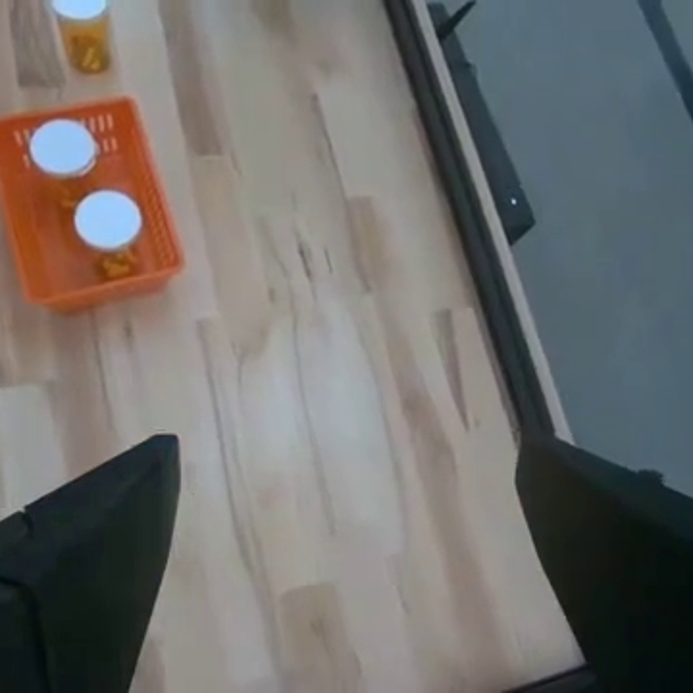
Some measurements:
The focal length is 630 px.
<question>If you read the photo like a line of Hebrew text, does the small pill bottle at column 85, row 45 come after or before the middle?</question>
<answer>after</answer>
<question>To move the small pill bottle at column 85, row 45 off the picture by the shortest route, should it be slid left or right?</question>
<answer>left</answer>
<question>To keep the orange basket at column 72, row 260 in the shot while discarding one half, right or left, which half goes?</question>
<answer>right</answer>
